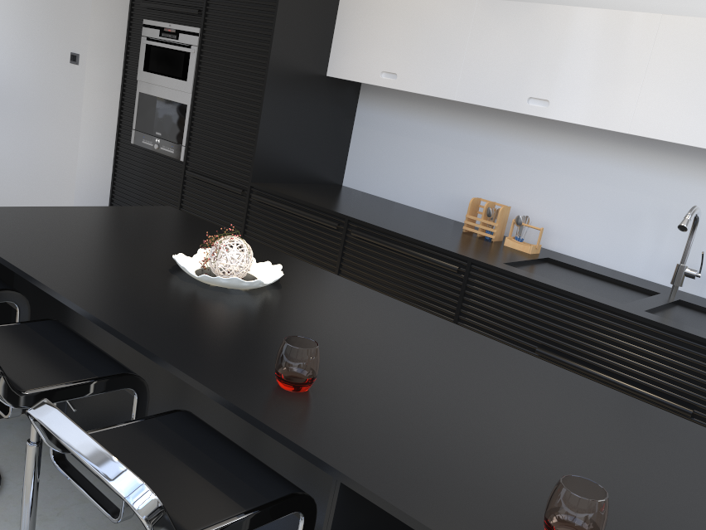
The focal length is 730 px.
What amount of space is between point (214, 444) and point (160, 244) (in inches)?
46.7

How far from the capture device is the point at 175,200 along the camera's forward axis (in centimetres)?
474

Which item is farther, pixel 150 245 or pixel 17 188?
pixel 17 188

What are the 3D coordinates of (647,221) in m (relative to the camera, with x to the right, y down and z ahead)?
(1.44, -0.21, 3.65)

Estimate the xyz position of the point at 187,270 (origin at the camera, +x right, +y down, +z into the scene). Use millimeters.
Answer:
(-495, 17, 2189)

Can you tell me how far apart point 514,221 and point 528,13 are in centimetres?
102

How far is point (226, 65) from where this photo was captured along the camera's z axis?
4330mm

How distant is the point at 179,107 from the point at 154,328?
10.3 feet

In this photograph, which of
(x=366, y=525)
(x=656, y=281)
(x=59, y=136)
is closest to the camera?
(x=366, y=525)

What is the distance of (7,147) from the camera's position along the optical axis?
560cm

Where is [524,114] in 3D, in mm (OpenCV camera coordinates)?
(930, -811, 4026)

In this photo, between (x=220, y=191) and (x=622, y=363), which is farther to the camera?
(x=220, y=191)

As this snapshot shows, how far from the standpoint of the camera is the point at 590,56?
3.43 meters

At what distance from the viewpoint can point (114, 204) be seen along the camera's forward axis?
17.0 feet

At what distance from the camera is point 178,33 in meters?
4.58

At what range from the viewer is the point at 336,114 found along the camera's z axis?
4631mm

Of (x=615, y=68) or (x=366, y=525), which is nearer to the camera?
(x=366, y=525)

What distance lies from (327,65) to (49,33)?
208 cm

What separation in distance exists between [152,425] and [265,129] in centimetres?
289

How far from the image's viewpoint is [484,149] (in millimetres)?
4194

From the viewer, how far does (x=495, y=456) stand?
1472 millimetres

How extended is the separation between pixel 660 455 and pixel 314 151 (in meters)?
3.29

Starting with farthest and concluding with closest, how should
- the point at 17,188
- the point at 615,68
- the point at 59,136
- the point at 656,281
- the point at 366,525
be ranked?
the point at 17,188 > the point at 59,136 > the point at 656,281 > the point at 615,68 > the point at 366,525
